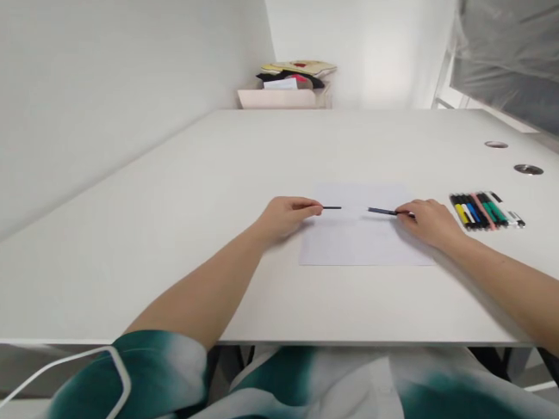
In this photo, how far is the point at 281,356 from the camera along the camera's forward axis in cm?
37.3

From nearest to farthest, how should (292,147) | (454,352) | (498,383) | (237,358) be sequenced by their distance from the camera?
1. (498,383)
2. (454,352)
3. (237,358)
4. (292,147)

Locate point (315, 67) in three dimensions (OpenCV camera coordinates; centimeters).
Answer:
(26.0, -132.1, 186.1)

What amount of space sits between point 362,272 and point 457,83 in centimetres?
201.5

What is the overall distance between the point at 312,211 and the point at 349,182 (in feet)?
0.726

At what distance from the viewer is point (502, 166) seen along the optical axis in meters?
0.598

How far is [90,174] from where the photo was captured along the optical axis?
80.2 centimetres

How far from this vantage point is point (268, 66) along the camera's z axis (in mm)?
1855

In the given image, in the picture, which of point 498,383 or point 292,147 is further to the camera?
point 292,147

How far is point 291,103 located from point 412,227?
4.583 ft

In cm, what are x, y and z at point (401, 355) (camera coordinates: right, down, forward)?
(16.0, 25.9, 32.9)

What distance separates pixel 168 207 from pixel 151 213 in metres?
0.033

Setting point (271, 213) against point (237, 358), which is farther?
point (237, 358)

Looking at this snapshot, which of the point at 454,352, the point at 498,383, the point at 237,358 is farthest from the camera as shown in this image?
the point at 237,358

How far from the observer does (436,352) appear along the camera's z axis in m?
0.339

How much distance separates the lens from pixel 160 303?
1.071ft

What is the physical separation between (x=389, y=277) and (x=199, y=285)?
0.251 metres

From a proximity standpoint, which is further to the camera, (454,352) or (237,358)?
(237,358)

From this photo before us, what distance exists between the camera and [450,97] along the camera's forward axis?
4.987 ft

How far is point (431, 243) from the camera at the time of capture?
0.363m

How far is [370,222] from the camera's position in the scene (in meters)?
0.478

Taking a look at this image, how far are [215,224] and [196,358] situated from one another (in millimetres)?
297

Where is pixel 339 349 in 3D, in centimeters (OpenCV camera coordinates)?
(8.2, 25.4, 35.7)
